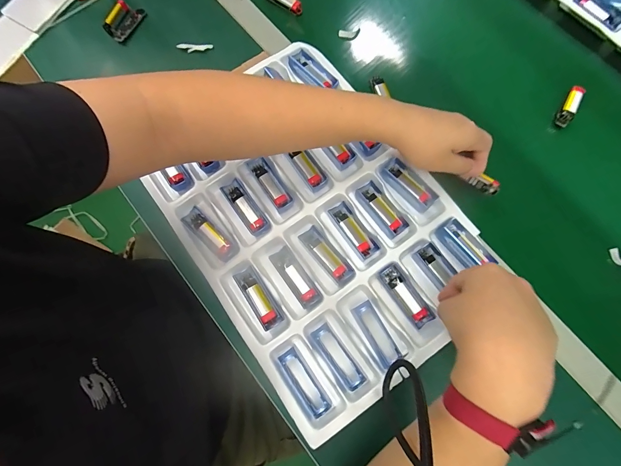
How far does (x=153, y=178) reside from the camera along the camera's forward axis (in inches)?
15.47

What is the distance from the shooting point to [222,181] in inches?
17.09

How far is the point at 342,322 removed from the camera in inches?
14.77

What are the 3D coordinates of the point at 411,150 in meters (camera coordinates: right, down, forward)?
(0.112, -0.091, 0.347)

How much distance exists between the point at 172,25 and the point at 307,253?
1.532 ft

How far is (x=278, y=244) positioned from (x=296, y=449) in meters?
0.380

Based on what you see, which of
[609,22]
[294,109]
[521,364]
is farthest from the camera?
[609,22]

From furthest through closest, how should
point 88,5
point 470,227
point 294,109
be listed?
point 88,5 > point 470,227 > point 294,109

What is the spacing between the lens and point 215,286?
1.298 feet

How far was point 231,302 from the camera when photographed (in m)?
0.394

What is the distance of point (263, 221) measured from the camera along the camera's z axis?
41.1 centimetres

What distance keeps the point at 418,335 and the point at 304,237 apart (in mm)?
182

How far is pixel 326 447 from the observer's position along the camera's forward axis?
34.3cm

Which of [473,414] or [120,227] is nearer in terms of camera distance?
[473,414]

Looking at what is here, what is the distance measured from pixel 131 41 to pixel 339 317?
555 mm

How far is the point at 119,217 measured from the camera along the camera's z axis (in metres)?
0.563

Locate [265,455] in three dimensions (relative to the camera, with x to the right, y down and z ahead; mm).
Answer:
(-75, 373, 527)

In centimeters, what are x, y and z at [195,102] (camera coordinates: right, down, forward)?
(-10.3, -11.7, 28.7)

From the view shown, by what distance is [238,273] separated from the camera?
0.392 m

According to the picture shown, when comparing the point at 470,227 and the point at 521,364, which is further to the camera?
the point at 470,227

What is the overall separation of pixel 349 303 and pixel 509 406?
0.671 ft

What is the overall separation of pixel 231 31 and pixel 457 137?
0.435 meters

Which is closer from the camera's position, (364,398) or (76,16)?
(364,398)
